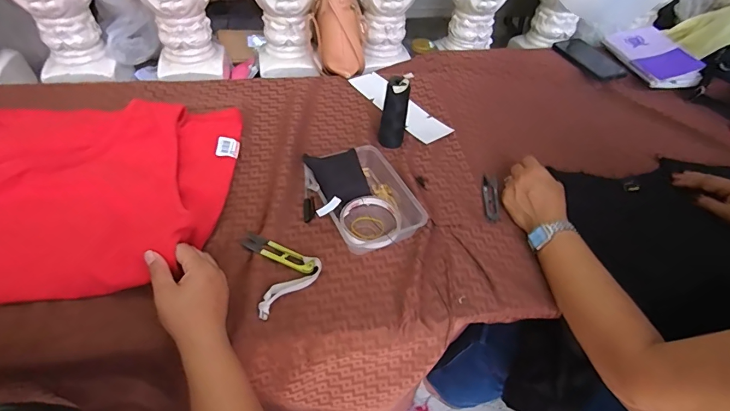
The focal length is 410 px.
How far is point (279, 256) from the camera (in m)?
0.508
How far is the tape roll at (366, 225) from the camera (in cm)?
55.3
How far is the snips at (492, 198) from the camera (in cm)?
61.7
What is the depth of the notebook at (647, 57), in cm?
85.7
